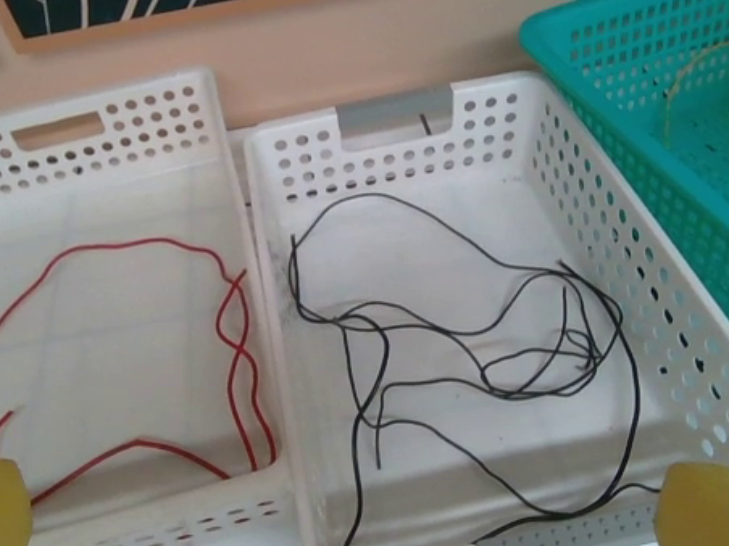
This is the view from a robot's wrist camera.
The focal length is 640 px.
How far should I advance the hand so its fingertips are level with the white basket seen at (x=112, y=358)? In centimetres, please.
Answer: About 27.3 centimetres.
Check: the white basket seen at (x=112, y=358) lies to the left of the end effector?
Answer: Yes.
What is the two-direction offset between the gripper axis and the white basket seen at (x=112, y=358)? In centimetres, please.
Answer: 14.6 centimetres left; 16.8 centimetres down.
